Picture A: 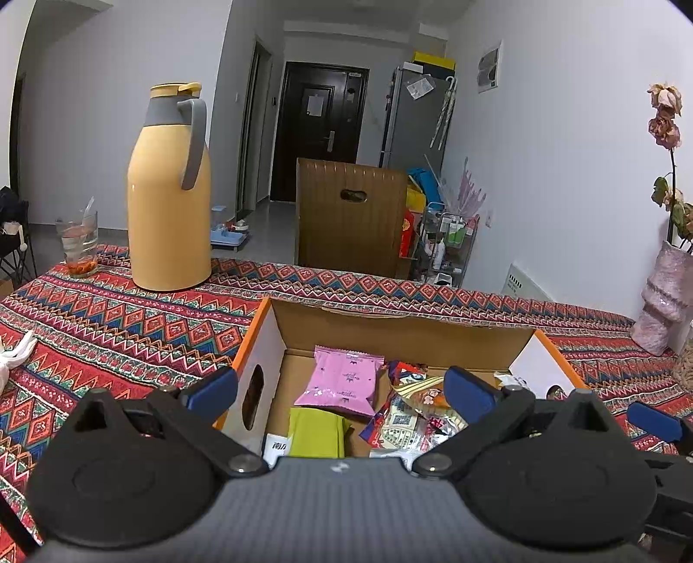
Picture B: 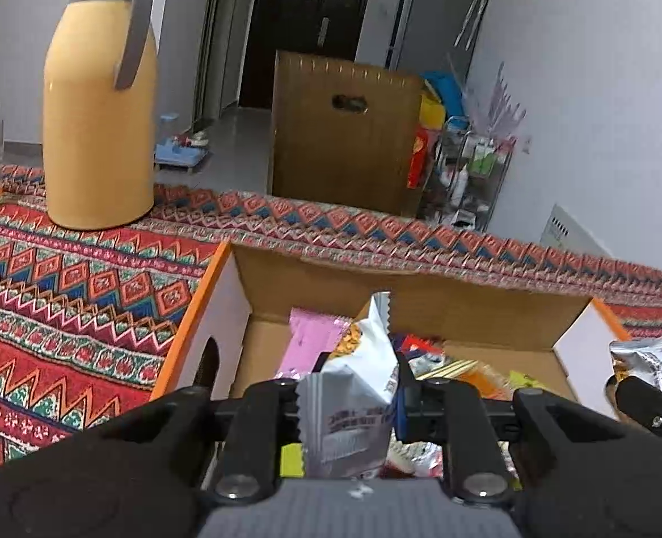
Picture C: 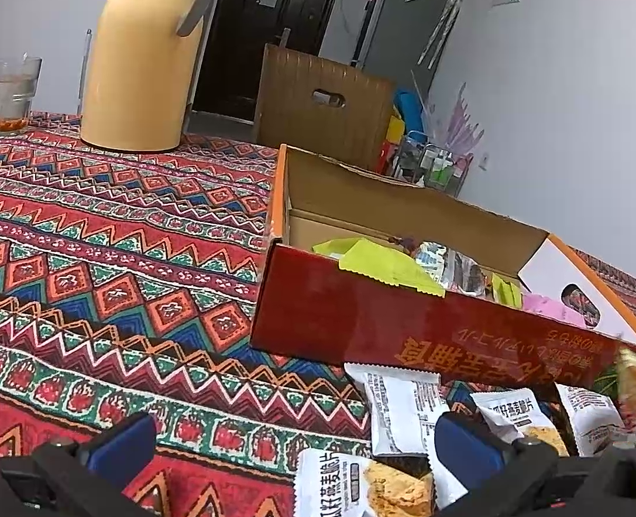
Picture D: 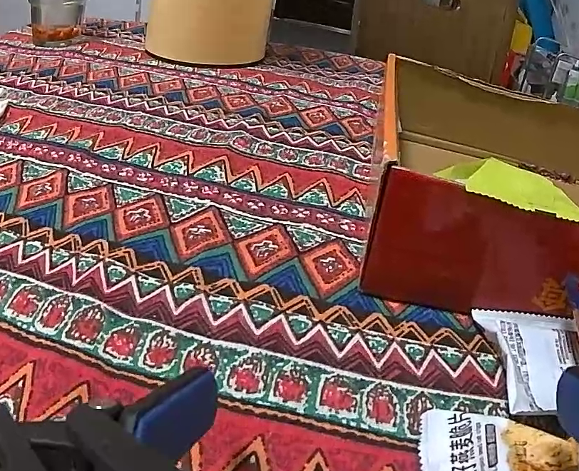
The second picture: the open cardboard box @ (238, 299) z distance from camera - 31.7 cm.
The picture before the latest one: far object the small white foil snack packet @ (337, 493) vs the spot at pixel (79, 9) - The spot at pixel (79, 9).
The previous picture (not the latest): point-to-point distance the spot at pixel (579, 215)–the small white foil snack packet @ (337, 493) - 136.2 cm.
